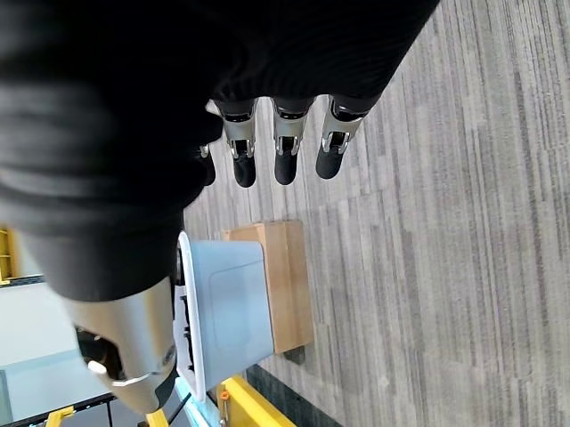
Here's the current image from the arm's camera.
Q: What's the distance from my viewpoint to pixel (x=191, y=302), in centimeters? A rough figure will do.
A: 80 centimeters.
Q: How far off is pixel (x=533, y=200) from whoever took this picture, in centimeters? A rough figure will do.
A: 47 centimeters.
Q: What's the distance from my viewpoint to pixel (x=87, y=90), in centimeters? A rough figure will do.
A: 4 centimeters.
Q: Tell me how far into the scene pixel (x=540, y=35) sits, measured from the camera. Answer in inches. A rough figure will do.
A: 17 inches.
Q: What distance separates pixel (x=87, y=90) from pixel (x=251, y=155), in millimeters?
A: 128 millimeters.
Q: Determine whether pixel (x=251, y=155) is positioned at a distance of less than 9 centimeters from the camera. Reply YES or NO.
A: NO.
